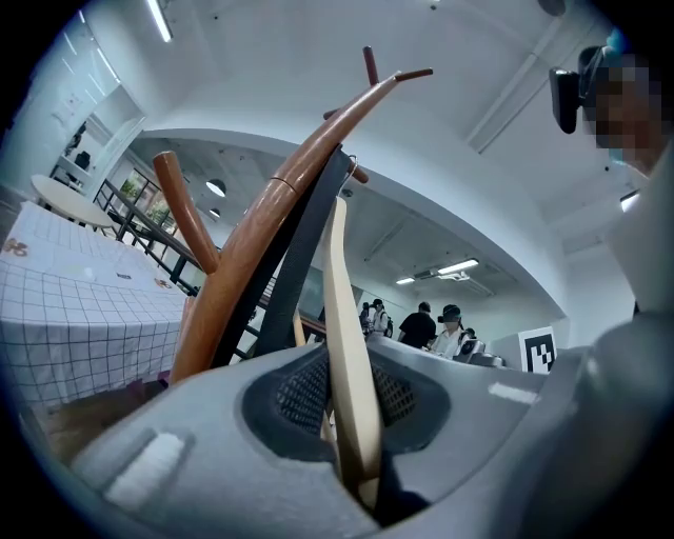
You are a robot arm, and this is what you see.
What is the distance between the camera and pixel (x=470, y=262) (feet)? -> 8.8 feet.
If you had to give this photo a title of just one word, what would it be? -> Workshop
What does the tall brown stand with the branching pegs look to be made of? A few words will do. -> Polished or varnished wood
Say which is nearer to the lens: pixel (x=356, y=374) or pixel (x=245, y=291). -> Pixel (x=356, y=374).
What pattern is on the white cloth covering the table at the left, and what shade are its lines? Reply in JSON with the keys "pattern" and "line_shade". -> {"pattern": "grid", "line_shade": "dark"}
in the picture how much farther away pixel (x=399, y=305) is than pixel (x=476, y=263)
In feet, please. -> 7.0 feet.
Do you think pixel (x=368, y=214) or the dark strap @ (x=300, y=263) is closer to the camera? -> The dark strap @ (x=300, y=263).
